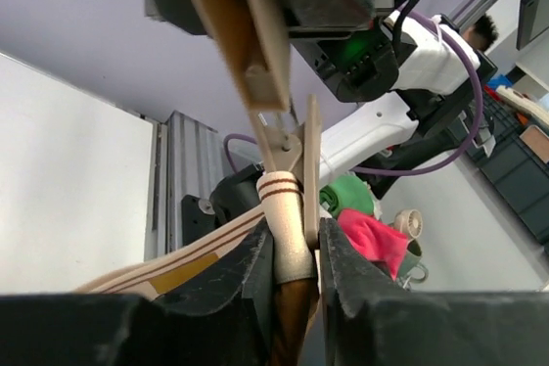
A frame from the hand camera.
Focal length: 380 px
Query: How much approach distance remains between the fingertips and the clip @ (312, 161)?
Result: Estimated 0.4 in.
